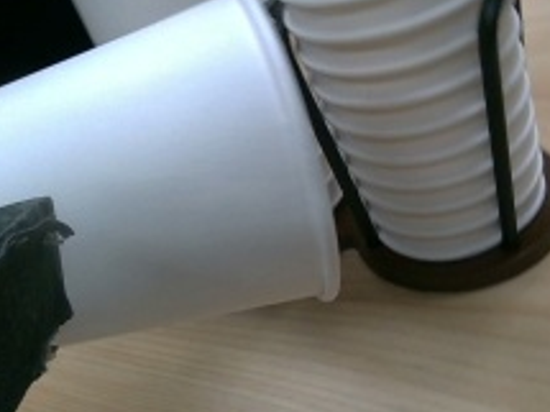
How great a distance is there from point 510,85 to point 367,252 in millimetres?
109

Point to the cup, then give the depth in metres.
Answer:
(108, 198), 0.150 metres

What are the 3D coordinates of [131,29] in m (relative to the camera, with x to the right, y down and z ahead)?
(-0.061, -0.076, 0.236)

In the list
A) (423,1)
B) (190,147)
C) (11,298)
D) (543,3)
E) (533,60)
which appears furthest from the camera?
(543,3)

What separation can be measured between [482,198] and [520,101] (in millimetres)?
41

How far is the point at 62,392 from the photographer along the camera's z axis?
1.006 ft

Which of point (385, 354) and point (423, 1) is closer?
point (423, 1)

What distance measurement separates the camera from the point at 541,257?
0.796 feet

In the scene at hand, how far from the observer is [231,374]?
0.881 feet

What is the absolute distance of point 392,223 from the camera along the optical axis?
25.5 centimetres

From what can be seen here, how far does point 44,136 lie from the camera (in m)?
0.15

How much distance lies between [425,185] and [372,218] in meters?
0.04

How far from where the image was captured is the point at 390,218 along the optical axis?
0.25 m

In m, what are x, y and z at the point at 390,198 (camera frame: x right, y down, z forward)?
(0.050, -0.003, 0.243)

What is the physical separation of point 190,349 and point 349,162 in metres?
0.13

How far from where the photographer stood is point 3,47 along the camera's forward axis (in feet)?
3.80

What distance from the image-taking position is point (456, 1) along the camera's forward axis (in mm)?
179

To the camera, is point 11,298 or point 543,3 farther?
point 543,3
